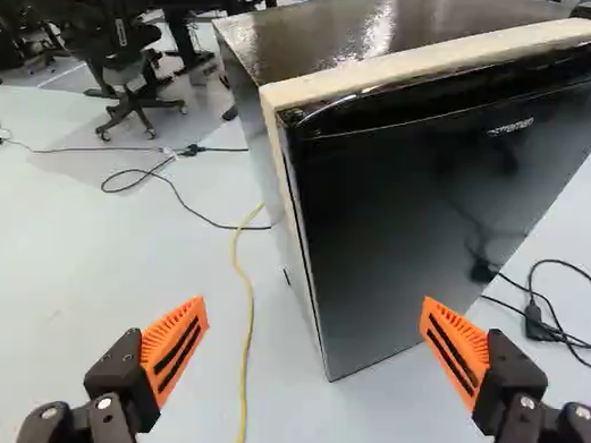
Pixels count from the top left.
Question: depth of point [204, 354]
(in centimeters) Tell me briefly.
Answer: Around 88.3 centimetres.

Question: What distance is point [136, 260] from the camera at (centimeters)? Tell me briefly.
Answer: Depth: 122.6 centimetres.

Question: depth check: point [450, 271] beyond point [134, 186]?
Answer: No

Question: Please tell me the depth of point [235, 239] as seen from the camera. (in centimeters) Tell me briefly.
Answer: 123.8 centimetres, roughly.

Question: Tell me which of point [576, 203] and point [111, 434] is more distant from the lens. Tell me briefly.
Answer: It's point [576, 203].

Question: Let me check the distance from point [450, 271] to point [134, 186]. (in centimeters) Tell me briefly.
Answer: Best guess: 169.5 centimetres.

